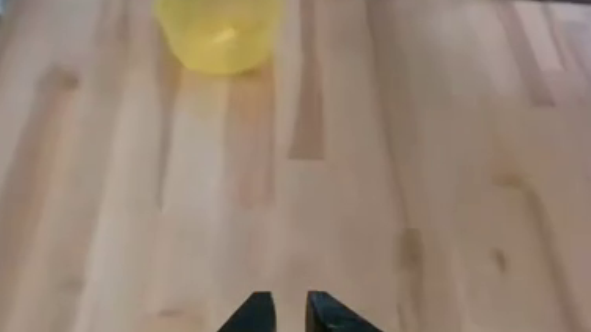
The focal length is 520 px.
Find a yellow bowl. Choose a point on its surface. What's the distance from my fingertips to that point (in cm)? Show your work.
Where the fingertips would meet: at (300, 320), depth ≈ 10.9 cm
Yellow bowl: at (216, 18), depth ≈ 49.6 cm
Ahead = object depth − fingertip depth = 49.6 − 10.9 = 38.7 cm
Right of the fingertips ≈ -4.3 cm
Down from the fingertips ≈ -22.6 cm
Distance = √(ahead² + right² + down²) = √(38.7² + (-4.3)² + (-22.6)²) = 45.0 cm
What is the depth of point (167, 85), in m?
0.464
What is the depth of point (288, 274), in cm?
36.9
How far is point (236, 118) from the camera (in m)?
0.447
